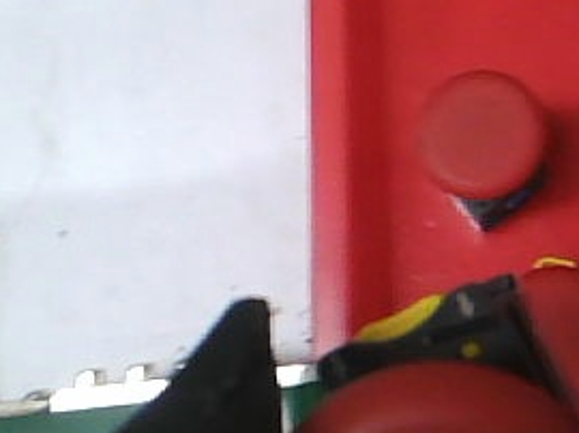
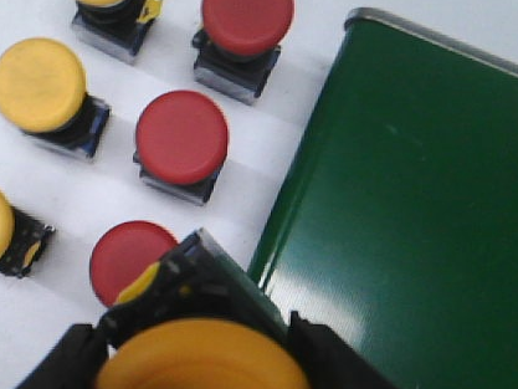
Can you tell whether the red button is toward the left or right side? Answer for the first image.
right
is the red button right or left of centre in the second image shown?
left
